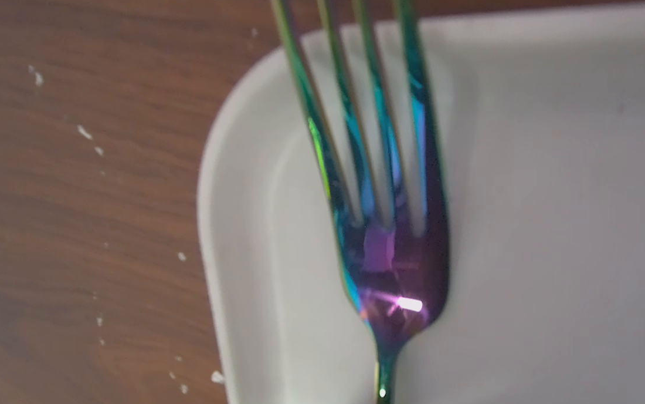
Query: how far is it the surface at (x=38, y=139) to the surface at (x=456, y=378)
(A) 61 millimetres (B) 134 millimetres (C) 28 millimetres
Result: (B) 134 millimetres
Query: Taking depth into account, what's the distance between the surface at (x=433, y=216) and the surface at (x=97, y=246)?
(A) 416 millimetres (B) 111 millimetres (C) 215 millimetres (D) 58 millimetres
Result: (B) 111 millimetres
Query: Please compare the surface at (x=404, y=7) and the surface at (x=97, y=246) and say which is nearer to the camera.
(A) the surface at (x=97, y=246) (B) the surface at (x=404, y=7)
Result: (B) the surface at (x=404, y=7)
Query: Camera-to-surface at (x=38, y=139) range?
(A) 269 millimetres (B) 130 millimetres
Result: (B) 130 millimetres
